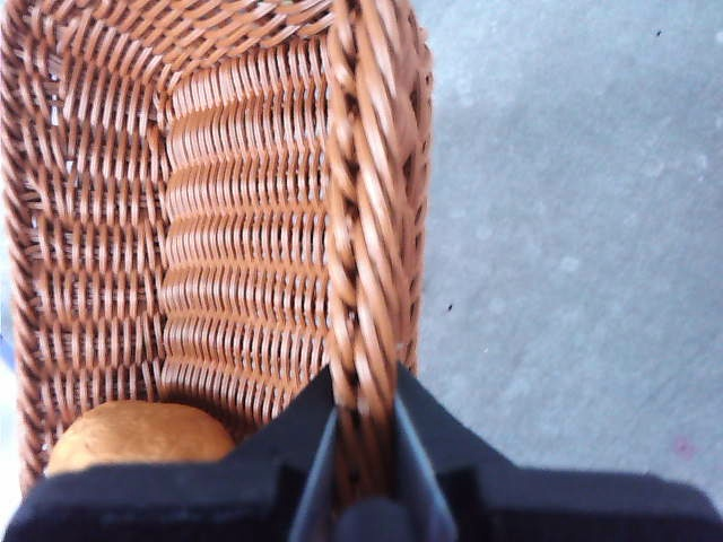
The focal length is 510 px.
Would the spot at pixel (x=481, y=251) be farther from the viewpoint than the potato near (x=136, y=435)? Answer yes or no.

Yes.

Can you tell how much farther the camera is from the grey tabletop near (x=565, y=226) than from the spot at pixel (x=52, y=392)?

Approx. 126 mm.

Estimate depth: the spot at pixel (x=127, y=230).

Approx. 243 mm.

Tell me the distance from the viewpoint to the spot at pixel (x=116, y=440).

Approx. 193 mm.

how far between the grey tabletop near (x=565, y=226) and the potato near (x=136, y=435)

Approx. 285 mm.

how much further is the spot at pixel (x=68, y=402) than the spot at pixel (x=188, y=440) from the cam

Approx. 32 mm.

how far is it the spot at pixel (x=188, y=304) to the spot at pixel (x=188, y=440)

Approx. 66 mm.

